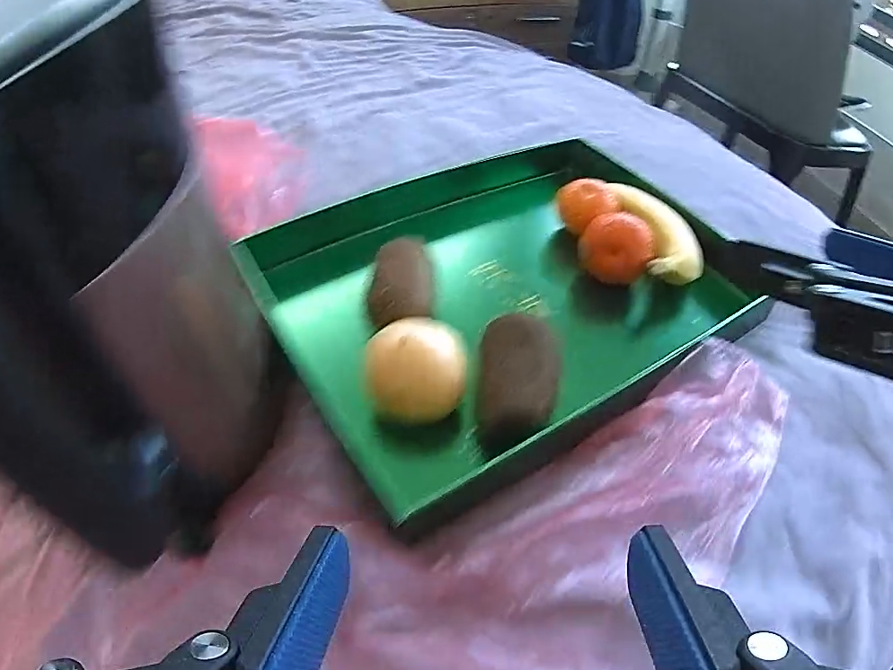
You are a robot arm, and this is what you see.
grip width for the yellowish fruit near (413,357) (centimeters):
4.9
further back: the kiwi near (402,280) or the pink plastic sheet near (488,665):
kiwi
